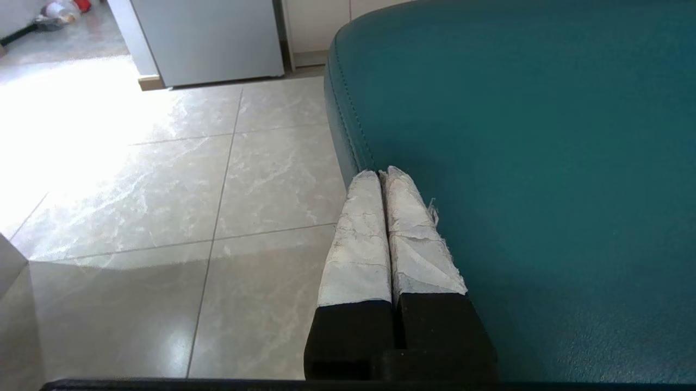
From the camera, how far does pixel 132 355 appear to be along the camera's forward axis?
2.452 ft

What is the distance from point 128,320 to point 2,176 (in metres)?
0.933

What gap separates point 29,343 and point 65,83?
1678 mm

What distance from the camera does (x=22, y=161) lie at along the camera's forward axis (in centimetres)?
133.0

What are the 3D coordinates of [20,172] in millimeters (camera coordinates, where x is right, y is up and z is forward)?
(-1201, 102, 1274)

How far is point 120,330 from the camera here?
31.15 inches

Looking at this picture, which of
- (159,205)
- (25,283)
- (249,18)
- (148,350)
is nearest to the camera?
(148,350)

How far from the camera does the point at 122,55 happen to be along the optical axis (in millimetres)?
2196

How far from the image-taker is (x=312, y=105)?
1589mm

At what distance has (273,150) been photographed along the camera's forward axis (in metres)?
1.326

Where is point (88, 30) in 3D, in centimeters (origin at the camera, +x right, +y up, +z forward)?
(-200.7, 130.7, 267.9)

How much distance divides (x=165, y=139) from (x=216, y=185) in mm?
427

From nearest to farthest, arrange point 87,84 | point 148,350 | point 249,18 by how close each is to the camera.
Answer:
point 148,350, point 249,18, point 87,84

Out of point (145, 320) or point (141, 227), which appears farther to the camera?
point (141, 227)

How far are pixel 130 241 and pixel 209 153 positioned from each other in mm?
452

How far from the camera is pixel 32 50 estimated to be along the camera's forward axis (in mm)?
2348

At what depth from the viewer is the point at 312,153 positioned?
130.4 centimetres

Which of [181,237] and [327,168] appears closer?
[181,237]

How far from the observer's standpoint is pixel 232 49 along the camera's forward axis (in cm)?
170.0

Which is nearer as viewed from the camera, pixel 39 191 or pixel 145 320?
pixel 145 320

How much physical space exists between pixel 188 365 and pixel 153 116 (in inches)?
48.54

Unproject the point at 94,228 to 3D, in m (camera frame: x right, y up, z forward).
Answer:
(-0.760, -0.085, 1.039)

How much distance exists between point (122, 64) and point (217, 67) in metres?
0.794
